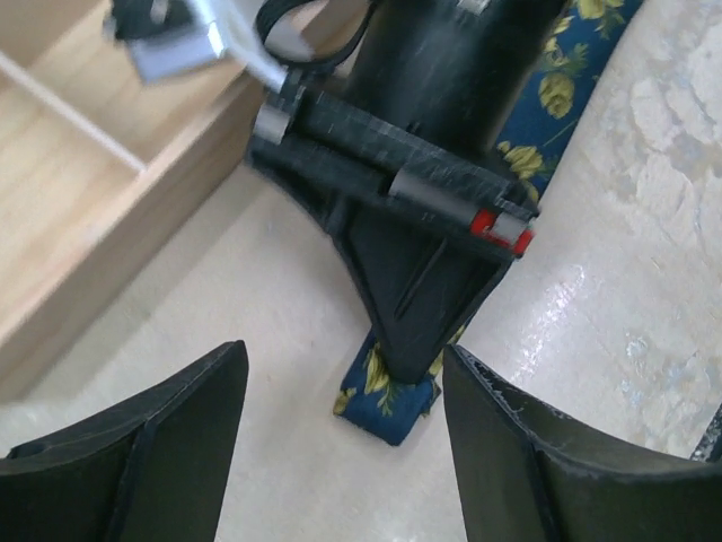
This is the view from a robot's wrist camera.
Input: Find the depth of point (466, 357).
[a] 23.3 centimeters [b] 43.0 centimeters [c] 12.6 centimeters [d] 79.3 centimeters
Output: c
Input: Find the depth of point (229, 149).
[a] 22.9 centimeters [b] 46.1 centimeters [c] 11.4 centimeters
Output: a
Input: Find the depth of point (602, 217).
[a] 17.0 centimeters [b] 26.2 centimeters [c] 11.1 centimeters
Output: b
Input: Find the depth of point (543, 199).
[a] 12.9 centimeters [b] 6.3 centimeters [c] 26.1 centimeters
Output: c
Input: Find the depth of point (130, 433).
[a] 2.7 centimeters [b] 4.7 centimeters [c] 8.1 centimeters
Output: c
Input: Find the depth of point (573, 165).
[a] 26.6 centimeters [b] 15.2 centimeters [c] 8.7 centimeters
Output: a
